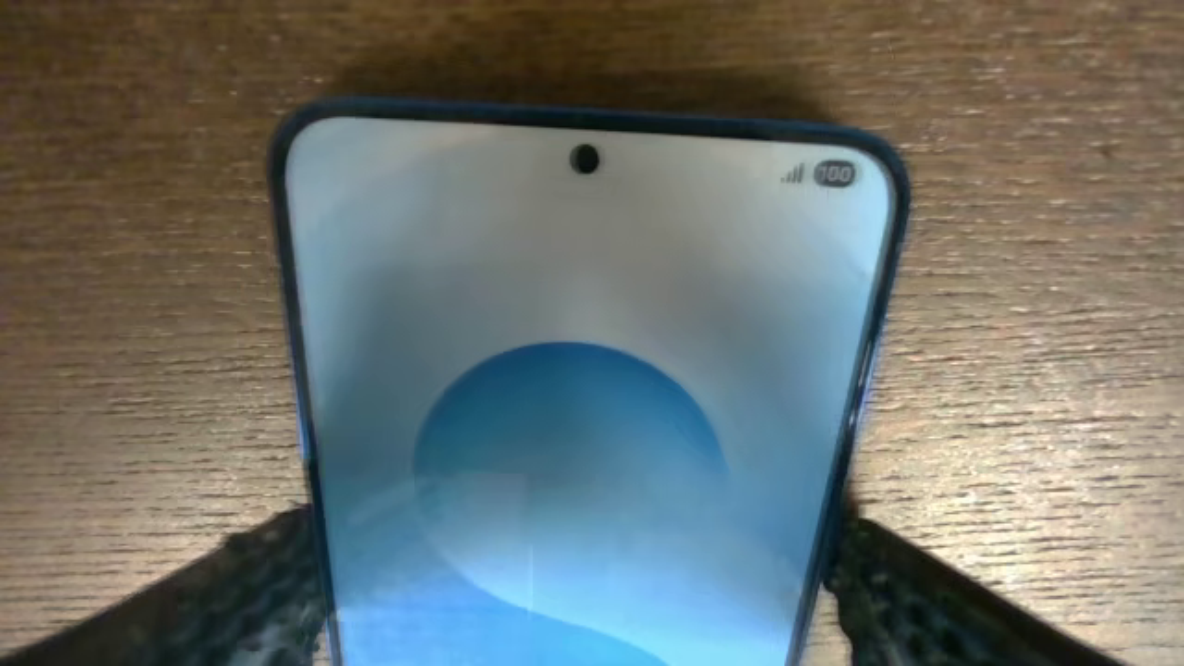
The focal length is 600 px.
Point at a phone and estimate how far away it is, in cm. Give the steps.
Pixel: (585, 280)
Opposite edges: (296, 382), (866, 382)
Size in pixels = 866 - 296 = 570 px
Physical size ≈ 7.3 cm
Distance from the camera = focal length × physical size / size in pixels = 600 × 7.3 / 570 = 7.7 cm
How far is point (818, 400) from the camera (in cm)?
7.7
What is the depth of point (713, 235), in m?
0.070
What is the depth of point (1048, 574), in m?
0.100
